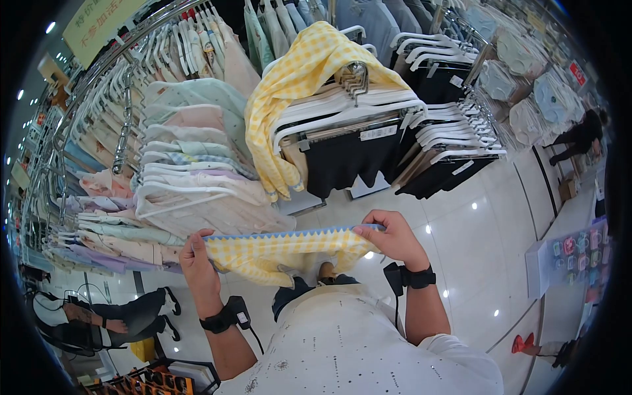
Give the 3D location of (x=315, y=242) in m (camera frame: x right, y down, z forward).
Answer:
(0.006, 0.097, 0.362)

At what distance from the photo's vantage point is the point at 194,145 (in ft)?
1.515

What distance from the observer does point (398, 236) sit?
1.060 feet

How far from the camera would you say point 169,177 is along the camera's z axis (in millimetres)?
385

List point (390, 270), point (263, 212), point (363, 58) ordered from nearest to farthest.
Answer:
point (363, 58) → point (390, 270) → point (263, 212)

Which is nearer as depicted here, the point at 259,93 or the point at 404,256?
the point at 404,256

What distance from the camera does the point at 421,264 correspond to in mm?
310

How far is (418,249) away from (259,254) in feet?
0.955

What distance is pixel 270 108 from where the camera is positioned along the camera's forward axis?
37.5 cm

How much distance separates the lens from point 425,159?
1.913ft

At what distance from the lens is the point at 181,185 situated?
40.6 centimetres

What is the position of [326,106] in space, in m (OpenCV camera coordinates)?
(0.028, -0.162, 0.372)

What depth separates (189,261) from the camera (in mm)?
285

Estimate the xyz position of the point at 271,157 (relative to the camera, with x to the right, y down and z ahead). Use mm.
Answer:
(-88, -69, 427)

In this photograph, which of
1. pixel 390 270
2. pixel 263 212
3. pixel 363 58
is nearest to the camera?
pixel 363 58

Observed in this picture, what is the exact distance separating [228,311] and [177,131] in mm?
475

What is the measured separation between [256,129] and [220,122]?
288 mm

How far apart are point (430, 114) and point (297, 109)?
0.388 metres

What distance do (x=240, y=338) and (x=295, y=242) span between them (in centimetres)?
23.7

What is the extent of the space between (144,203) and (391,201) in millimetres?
1401

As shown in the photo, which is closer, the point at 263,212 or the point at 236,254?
the point at 236,254

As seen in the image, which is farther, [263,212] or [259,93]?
[263,212]

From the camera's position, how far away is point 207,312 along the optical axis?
0.274 metres
